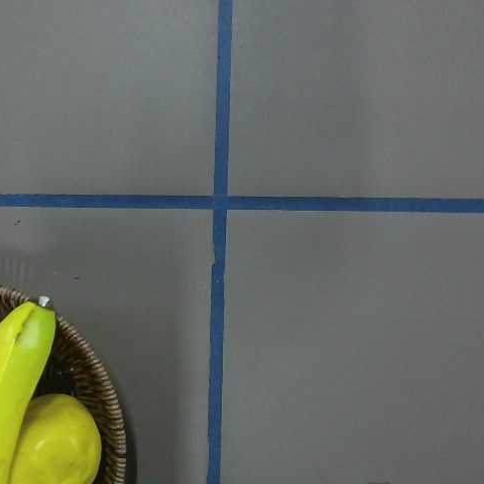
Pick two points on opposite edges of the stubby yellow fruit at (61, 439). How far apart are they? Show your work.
Physical size ≈ 5.2 cm
Edges: (18, 439), (100, 439)
Size in the image = 100 - 18 = 82 px
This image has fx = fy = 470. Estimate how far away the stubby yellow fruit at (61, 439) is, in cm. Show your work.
Depth = focal length × physical size / size in the image = 470 × 5.2 / 82 = 29.8 cm
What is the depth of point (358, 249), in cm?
33.7
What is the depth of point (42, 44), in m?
0.364
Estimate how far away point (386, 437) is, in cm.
33.8
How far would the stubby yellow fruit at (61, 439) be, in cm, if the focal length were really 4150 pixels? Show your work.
Depth = focal length × physical size / size in the image = 4150 × 5.2 / 82 = 263.2 cm
